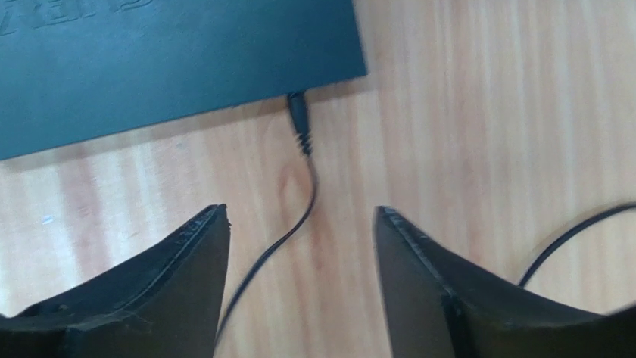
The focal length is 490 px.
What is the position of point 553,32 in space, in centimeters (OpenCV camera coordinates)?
(10.8, -6.7, 22.5)

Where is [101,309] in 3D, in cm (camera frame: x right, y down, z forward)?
(-3.4, 2.0, 7.5)

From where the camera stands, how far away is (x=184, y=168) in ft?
0.691

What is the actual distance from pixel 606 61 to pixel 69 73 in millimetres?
234

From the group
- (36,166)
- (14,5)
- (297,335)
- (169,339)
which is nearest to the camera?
(169,339)

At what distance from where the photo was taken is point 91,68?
0.577ft

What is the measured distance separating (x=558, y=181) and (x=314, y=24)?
14.0 cm

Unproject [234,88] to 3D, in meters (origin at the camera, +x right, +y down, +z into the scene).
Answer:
(-0.032, -0.034, 0.184)

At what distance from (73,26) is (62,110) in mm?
31

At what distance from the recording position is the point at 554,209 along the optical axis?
0.778 feet

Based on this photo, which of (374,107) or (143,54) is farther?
(374,107)

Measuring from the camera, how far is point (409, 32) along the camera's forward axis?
215mm

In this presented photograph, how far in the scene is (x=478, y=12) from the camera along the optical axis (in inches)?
8.59

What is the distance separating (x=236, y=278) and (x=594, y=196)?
6.91 inches

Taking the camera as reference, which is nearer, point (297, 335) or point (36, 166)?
point (36, 166)

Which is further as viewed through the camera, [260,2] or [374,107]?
[374,107]

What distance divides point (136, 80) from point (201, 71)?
24 millimetres

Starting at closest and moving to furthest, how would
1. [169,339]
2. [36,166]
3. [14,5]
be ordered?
[169,339]
[14,5]
[36,166]

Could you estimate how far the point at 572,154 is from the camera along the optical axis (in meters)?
0.235

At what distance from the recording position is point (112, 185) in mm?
207

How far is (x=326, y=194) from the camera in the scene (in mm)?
221

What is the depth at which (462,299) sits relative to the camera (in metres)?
0.081

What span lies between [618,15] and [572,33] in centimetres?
2.4
